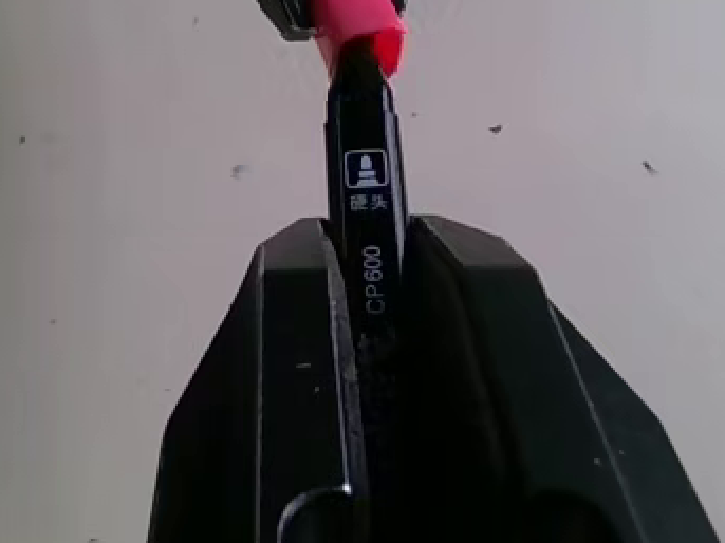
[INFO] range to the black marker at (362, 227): 9.4 cm
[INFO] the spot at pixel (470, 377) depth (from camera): 6.8 cm
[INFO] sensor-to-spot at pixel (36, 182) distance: 18.9 cm
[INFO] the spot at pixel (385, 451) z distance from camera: 7.9 cm
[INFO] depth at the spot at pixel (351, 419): 6.5 cm
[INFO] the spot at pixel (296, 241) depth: 8.6 cm
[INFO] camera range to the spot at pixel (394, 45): 11.3 cm
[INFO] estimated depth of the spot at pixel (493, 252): 8.1 cm
